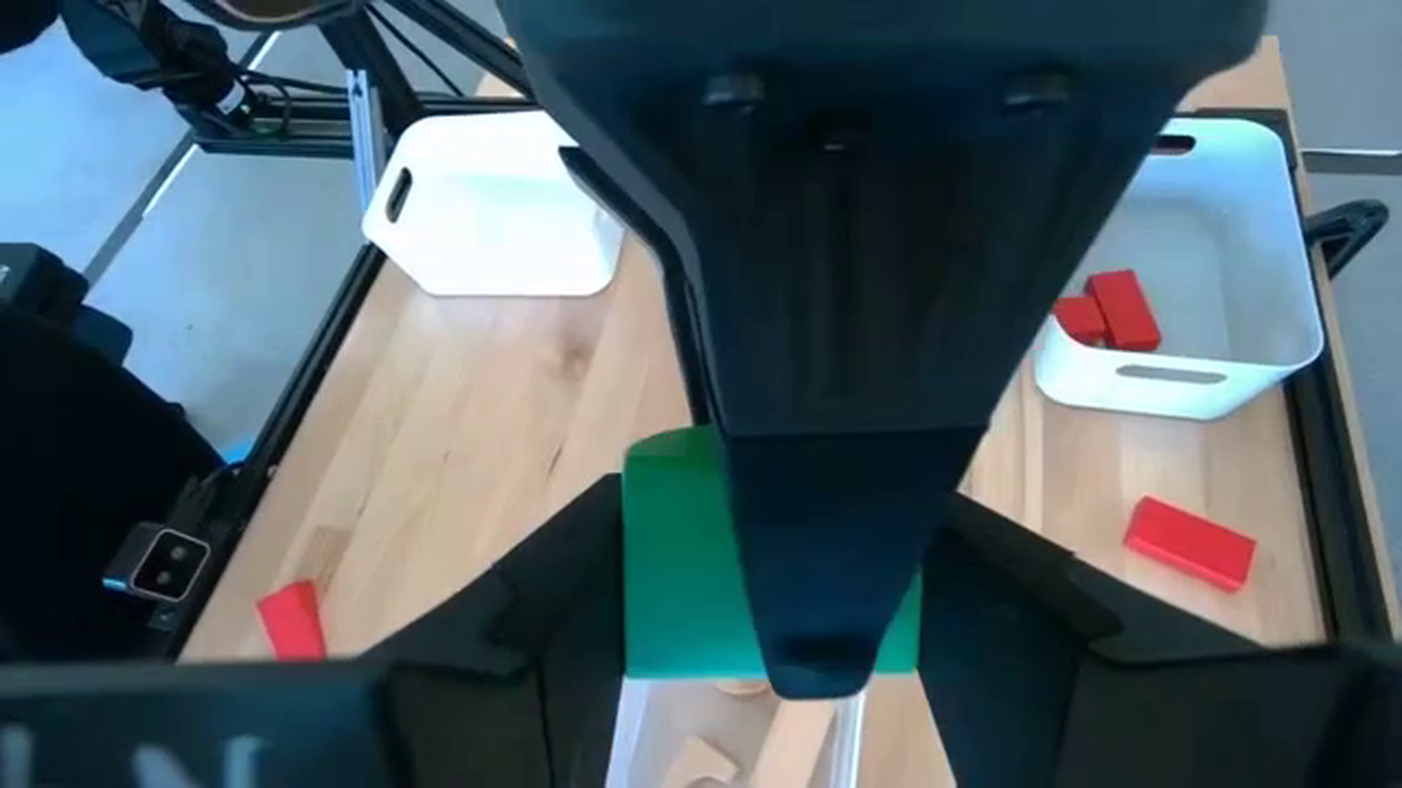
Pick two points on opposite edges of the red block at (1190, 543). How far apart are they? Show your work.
Physical size ≈ 3.4 cm
Endpoints: (1180, 568), (1201, 517)
Apparent size = √((1201 − 1180)² + (568 − 517)²) = 55 px
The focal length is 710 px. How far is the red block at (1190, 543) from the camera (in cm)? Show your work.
Distance from the camera = focal length × physical size / apparent size = 710 × 3.4 / 55 = 43.9 cm
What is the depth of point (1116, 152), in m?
0.047
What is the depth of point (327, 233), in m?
1.976
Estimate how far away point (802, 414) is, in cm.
6.4
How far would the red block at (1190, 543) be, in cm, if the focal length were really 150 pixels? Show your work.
Distance from the camera = focal length × physical size / apparent size = 150 × 3.4 / 55 = 9.3 cm
